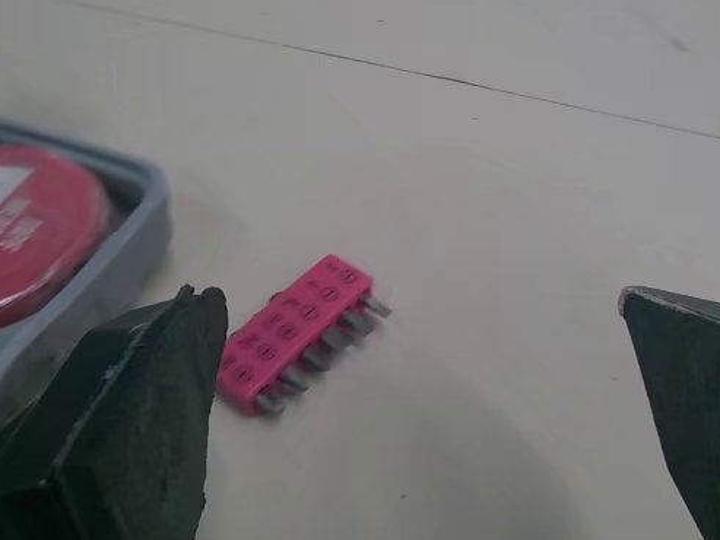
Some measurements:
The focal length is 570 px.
Operator: depth of the surface at (70, 177) relative to the surface at (370, 488), how much more
Answer in centimeters.
Robot: 2.4
Operator: depth of the bit holder @ (294, 333) relative to the surface at (441, 529), how much more
Answer in centimeters.
Robot: 2.4
Operator: Please report the distance between the lens and the surface at (15, 210). Answer in centimeters.
Robot: 14.0
